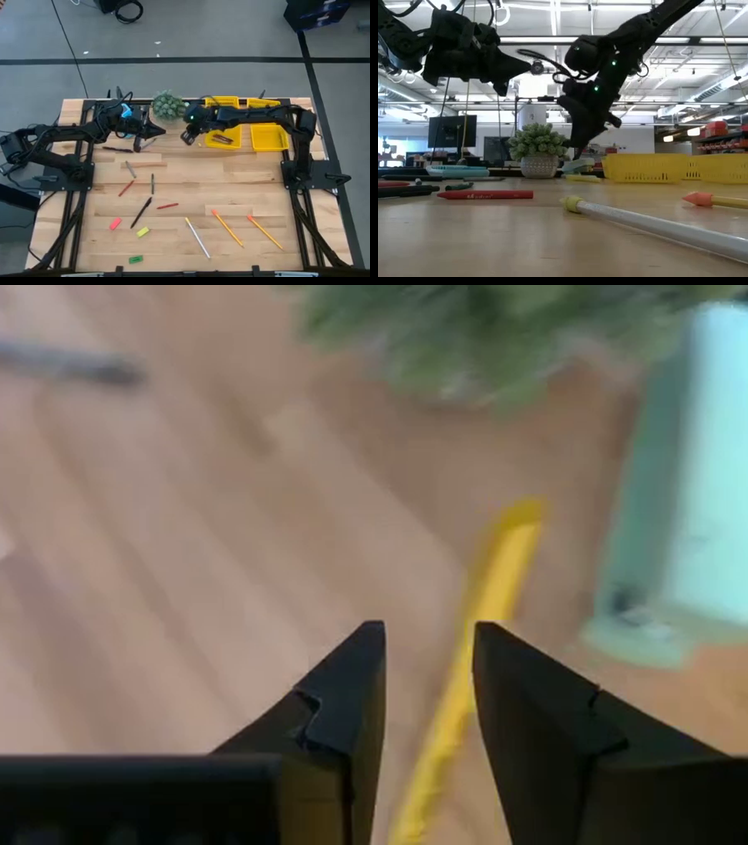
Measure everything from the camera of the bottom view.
### Shift needed to aim at the pale green block at (695, 490), excluding any forward motion?
0.070 m right, 0.021 m up

### Looking at this photo, what's the depth of the pale green block at (695, 490)?
about 0.140 m

